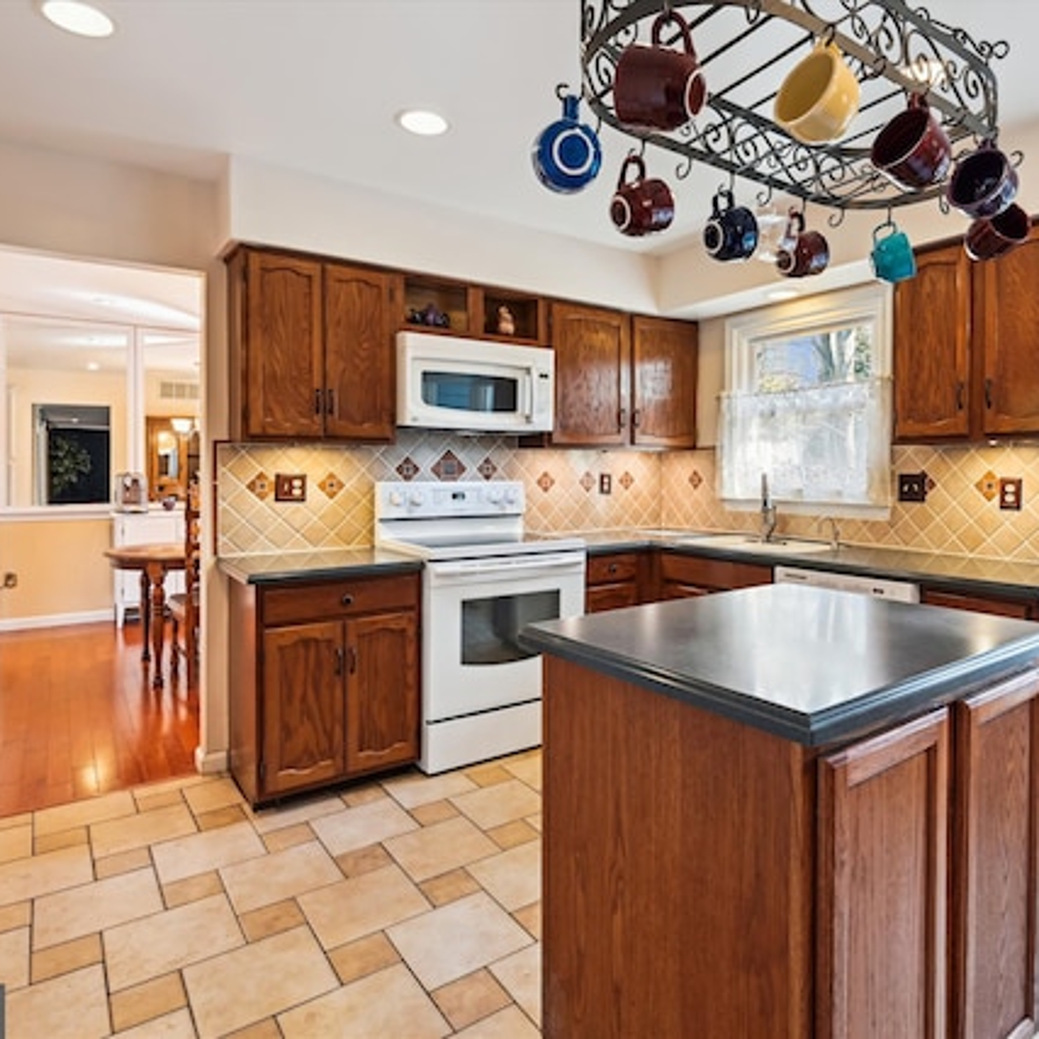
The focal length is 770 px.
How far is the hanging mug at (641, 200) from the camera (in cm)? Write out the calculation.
Endpoints: (637, 152), (637, 237)
True size ≈ 16.8 cm
Size in pixels = 237 - 152 = 85 px
Depth = focal length * true size / size in pixels = 770 * 16.8 / 85 = 152.2 cm
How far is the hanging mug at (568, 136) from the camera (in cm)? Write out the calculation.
Endpoints: (564, 88), (564, 195)
True size ≈ 19.8 cm
Size in pixels = 195 - 88 = 107 px
Depth = focal length * true size / size in pixels = 770 * 19.8 / 107 = 142.5 cm
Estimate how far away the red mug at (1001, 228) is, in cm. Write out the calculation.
Endpoints: (964, 249), (1030, 218)
True size ≈ 15.0 cm
Size in pixels = sqrt((1030 - 964)^2 + (249 - 218)^2) = 73 px
Depth = focal length * true size / size in pixels = 770 * 15.0 / 73 = 158.2 cm
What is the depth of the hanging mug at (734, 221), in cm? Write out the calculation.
Endpoints: (728, 188), (728, 262)
True size ≈ 15.8 cm
Size in pixels = 262 - 188 = 74 px
Depth = focal length * true size / size in pixels = 770 * 15.8 / 74 = 164.4 cm
